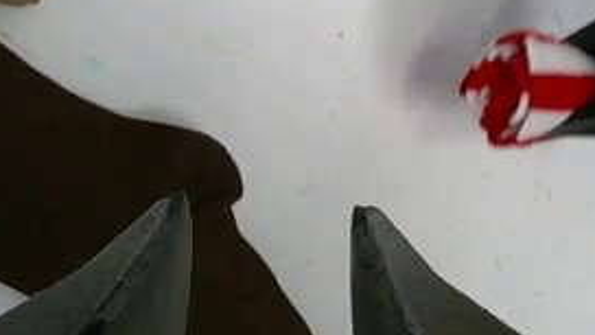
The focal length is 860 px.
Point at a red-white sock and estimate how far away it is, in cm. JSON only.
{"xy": [532, 79], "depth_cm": 36.7}
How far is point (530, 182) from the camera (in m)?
0.506
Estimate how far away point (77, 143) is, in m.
0.338
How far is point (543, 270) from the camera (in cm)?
51.0
